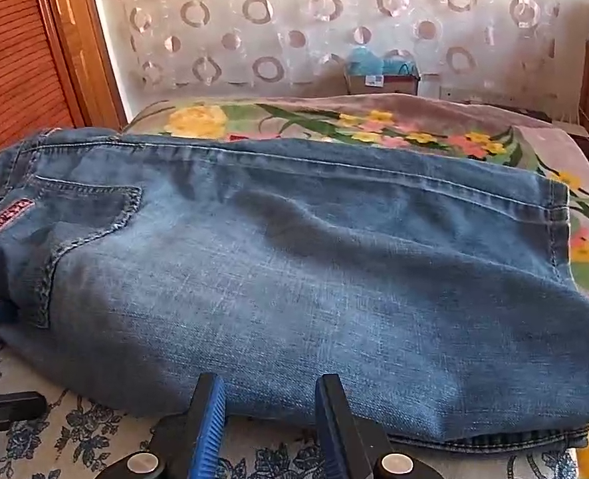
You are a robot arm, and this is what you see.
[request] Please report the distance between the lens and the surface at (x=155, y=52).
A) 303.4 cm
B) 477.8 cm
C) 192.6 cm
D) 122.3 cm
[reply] C
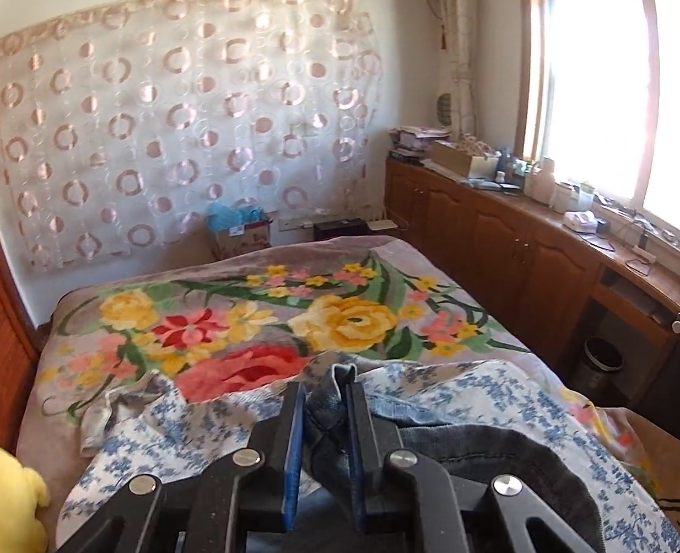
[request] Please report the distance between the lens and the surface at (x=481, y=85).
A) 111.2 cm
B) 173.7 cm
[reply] B
